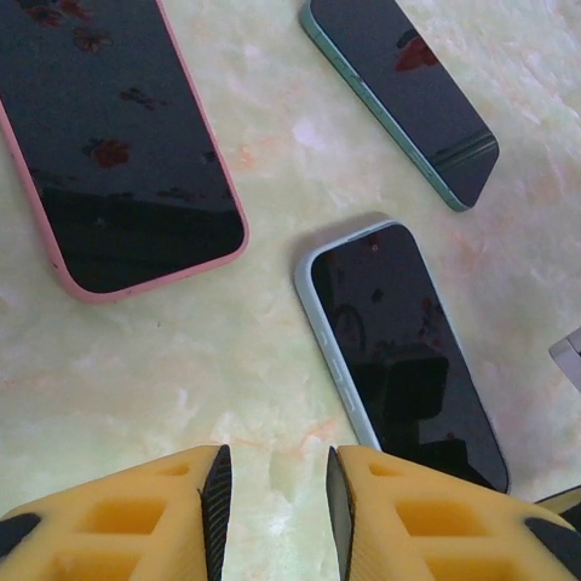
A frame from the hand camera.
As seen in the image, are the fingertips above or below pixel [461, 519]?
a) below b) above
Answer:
b)
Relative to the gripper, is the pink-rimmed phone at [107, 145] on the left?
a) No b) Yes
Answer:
b)
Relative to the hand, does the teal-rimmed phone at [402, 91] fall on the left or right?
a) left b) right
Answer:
b)
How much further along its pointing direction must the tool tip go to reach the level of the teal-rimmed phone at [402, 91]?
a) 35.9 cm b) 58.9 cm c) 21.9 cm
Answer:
c)
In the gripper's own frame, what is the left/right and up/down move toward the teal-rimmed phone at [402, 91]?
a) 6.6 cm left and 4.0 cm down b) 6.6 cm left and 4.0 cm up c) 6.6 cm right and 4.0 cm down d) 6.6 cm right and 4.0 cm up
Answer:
d)
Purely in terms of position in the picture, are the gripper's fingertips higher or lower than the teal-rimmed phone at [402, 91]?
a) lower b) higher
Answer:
a)
